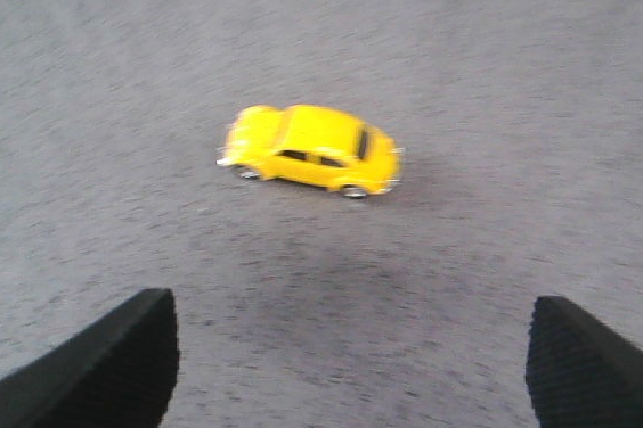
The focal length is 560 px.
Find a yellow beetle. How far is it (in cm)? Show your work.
Position in the image: (302, 142)
Opposite edges: (305, 182), (319, 107)
Apparent size = √((319 - 305)² + (182 - 107)²) = 76 px
Real size ≈ 4.7 cm
Depth = focal length · real size / apparent size = 560 · 4.7 / 76 = 34.6 cm
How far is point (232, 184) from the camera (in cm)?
36.0
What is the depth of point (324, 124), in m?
0.34
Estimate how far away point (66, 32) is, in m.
0.42
